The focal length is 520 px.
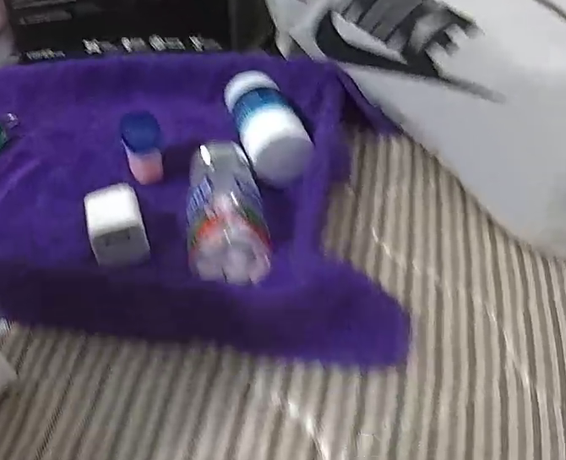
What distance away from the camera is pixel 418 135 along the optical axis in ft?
0.99

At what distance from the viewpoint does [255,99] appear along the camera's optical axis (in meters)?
0.30

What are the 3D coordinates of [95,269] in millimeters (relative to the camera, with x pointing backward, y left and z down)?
(-209, 78, 15)

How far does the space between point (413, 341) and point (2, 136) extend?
0.32m

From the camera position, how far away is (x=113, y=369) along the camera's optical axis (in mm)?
215

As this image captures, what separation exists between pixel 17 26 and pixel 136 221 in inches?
12.39

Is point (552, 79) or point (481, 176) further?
point (481, 176)

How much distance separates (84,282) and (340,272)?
0.352ft

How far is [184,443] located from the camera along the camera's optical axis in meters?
0.19

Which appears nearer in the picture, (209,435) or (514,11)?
(209,435)

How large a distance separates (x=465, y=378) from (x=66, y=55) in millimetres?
427

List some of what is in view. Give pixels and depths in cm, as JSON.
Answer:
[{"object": "towel", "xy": [95, 280], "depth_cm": 20.8}]

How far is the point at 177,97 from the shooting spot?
1.189ft

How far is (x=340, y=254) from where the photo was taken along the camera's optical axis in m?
0.27

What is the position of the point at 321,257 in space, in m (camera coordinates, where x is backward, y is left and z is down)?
(-0.208, -0.015, 0.011)

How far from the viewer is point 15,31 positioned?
0.42m

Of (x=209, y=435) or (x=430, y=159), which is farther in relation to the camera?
(x=430, y=159)

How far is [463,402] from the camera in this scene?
0.663 ft
